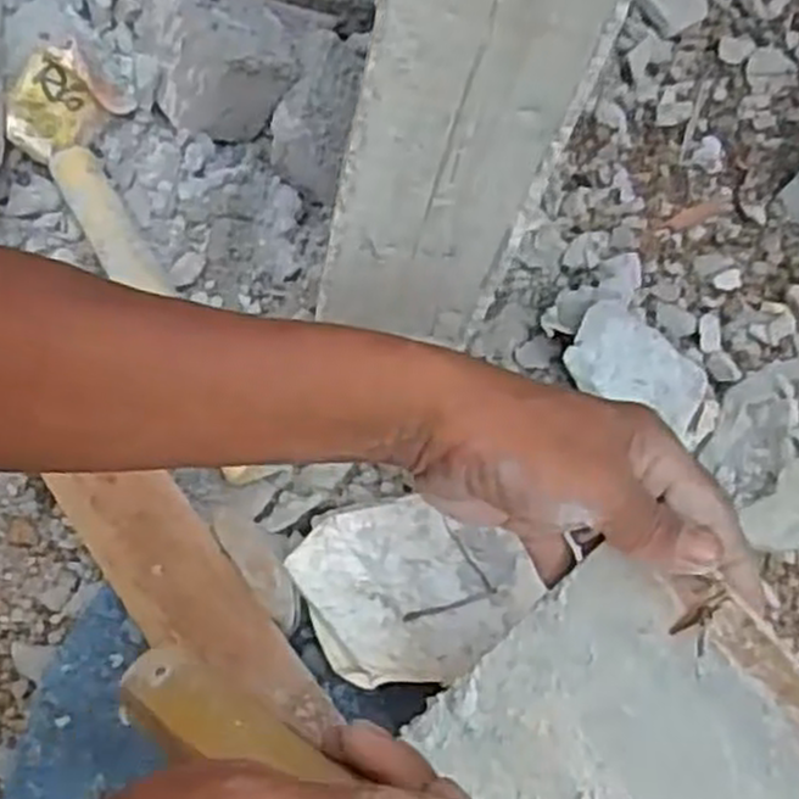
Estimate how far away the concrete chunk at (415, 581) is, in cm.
58.9
